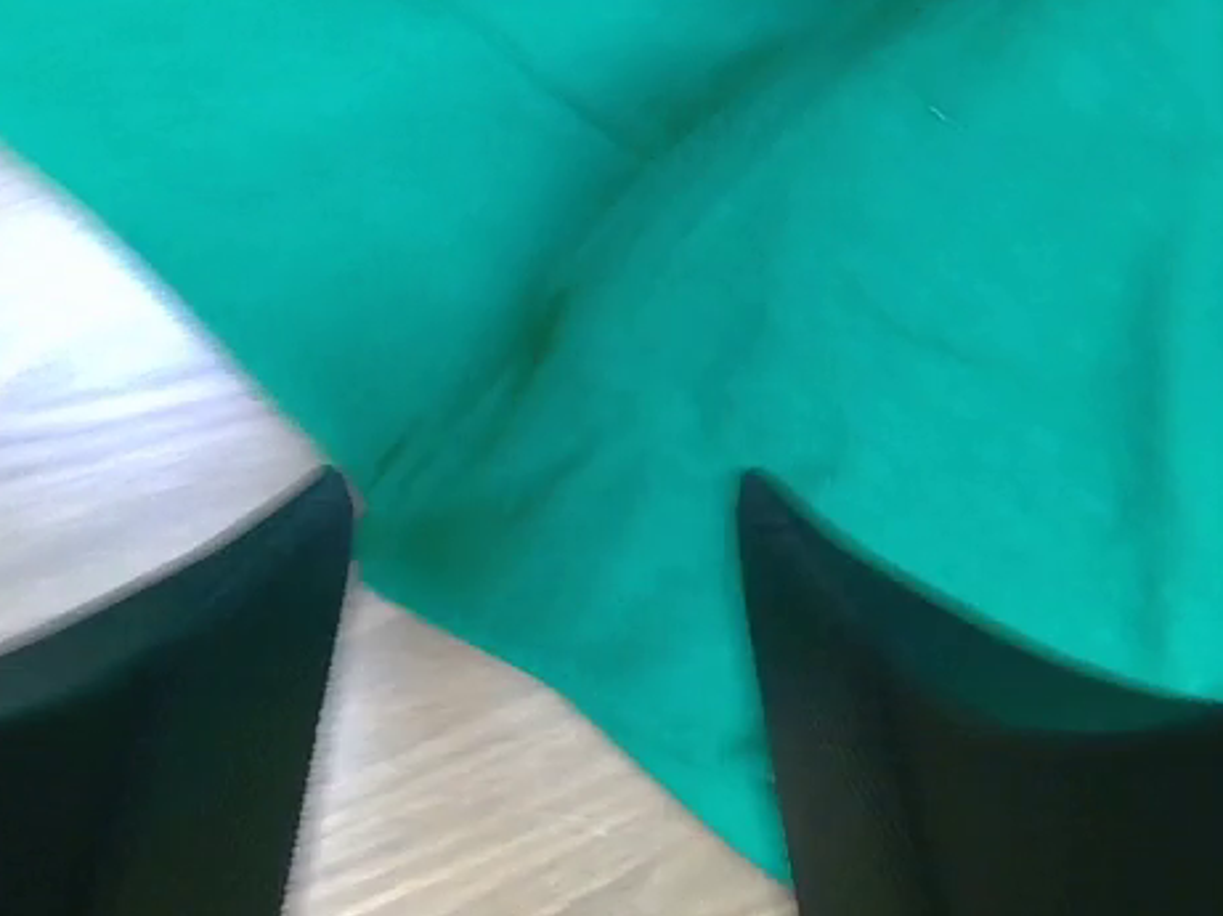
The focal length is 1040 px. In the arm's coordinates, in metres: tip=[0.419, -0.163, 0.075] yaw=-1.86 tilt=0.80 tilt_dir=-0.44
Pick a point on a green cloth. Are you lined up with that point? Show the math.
Green cloth: at (890, 110)
Going straight down, the gripper lands at: (511, 435)
Offset right in the image: about 0.072 m
Offset up in the image: about 0.062 m
Image right, in the arm's axes = (cos(yaw), sin(yaw)) = (cos(-1.86), sin(-1.86)) = (-0.285, -0.958)
Image up, in the arm's axes = (-sin(yaw), cos(yaw)) = (0.958, -0.285)
Move = offset right * image right + offset up * image up = 0.072 * (-0.285, -0.958) + 0.062 * (0.958, -0.285) = (0.039, -0.087) m
New position = tip + move = (0.419, -0.163) + (0.039, -0.087) = (0.458, -0.250) m
Length of the move = sqrt(0.039^2 + (-0.087)^2) = 0.095 m
Lined up (within 0.02 m)? 0.095 >= 0.02, so no
